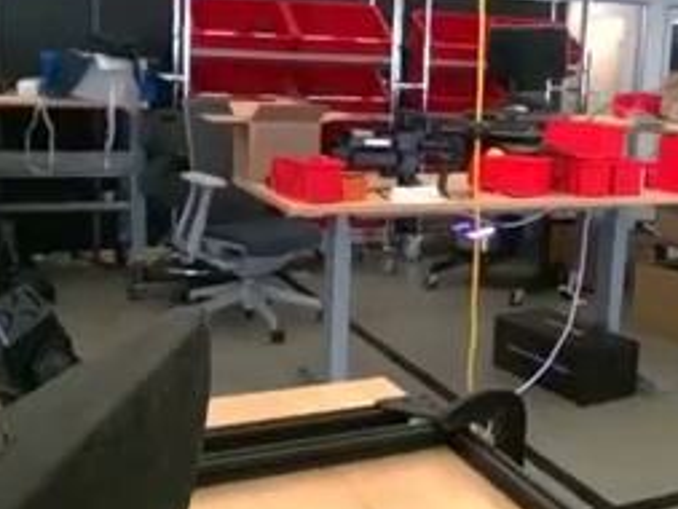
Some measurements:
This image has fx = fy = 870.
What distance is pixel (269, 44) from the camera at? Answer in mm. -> 4499 mm
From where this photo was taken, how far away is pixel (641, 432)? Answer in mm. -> 2896 mm
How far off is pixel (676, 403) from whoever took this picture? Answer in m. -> 3.165 m
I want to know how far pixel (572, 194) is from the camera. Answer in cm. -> 298.6 cm
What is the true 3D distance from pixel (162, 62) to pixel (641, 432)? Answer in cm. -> 291.3 cm
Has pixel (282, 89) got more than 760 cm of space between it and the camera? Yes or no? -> No
